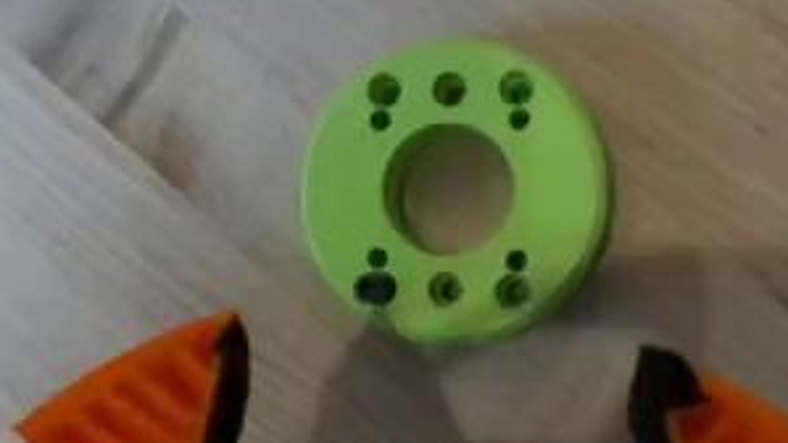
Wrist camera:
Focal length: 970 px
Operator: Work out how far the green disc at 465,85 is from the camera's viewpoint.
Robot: 0.278 m
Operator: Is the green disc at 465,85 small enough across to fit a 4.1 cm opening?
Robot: nope
